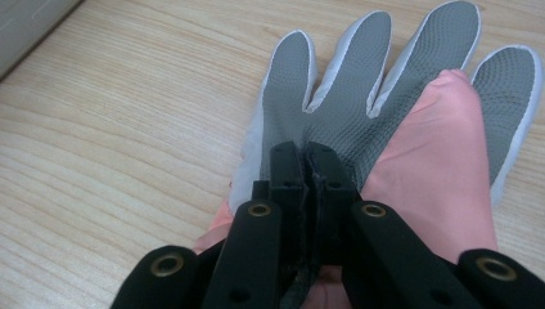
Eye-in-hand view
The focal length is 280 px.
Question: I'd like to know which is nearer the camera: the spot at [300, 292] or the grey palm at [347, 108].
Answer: Closer: the spot at [300, 292]

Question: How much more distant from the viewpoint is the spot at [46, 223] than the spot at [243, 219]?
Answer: 6.4 cm.

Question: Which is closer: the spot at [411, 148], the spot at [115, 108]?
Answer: Looks like the spot at [411, 148].

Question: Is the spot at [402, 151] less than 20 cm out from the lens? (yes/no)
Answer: yes

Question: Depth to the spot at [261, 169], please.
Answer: It's roughly 10.3 cm from the lens.

